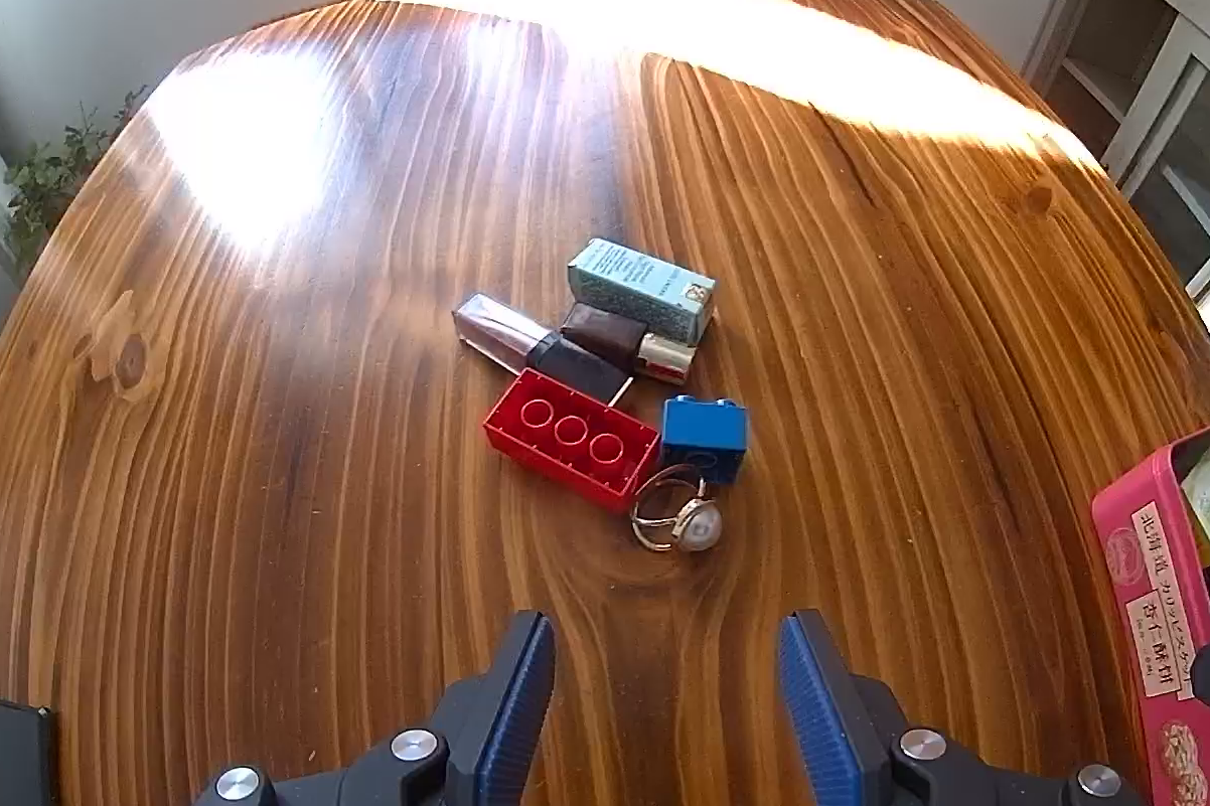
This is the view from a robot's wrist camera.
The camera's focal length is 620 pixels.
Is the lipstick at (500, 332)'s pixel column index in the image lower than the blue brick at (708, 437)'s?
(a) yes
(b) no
a
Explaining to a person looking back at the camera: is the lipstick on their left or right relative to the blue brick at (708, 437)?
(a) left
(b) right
b
